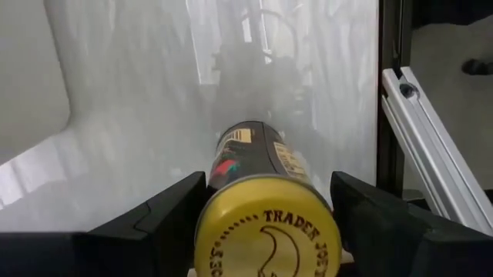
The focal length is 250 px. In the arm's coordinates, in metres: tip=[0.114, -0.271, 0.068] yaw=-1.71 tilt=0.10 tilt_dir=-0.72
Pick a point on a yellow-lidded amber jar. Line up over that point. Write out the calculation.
Yellow-lidded amber jar: at (254, 154)
Where the gripper would land: (271, 183)
Error right in the image ~ -0.008 m
Error up in the image ~ 0.012 m
Image right, in the arm's axes = (cos(yaw), sin(yaw)) = (cos(-1.71), sin(-1.71)) = (-0.139, -0.990)
Image up, in the arm's axes = (-sin(yaw), cos(yaw)) = (0.990, -0.139)
Move = error right * image right + error up * image up = -0.008 * (-0.139, -0.990) + 0.012 * (0.990, -0.139) = (0.013, 0.006) m
Target = tip + move = (0.114, -0.271) + (0.013, 0.006) = (0.127, -0.265) m
Length of the move = sqrt(0.013**2 + 0.006**2) = 0.014 m
Already lined up (within 0.02 m)? 0.014 < 0.02, so yes
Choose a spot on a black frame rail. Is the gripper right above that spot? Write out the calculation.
Black frame rail: at (393, 158)
Where the gripper would land: (271, 183)
Error right in the image ~ 0.112 m
Error up in the image ~ -0.021 m, after correcting for the viewing angle (in raw pixels, the point is above the landing spot)
Image right, in the arm's axes = (cos(yaw), sin(yaw)) = (cos(-1.71), sin(-1.71)) = (-0.139, -0.990)
Image up, in the arm's axes = (-sin(yaw), cos(yaw)) = (0.990, -0.139)
Move = error right * image right + error up * image up = 0.112 * (-0.139, -0.990) + (-0.021) * (0.990, -0.139) = (-0.036, -0.108) m
Target = tip + move = (0.114, -0.271) + (-0.036, -0.108) = (0.078, -0.379) m
Length of the move = sqrt((-0.036)**2 + (-0.108)**2) = 0.114 m
Lined up (within 0.02 m)? 0.114 >= 0.02, so no
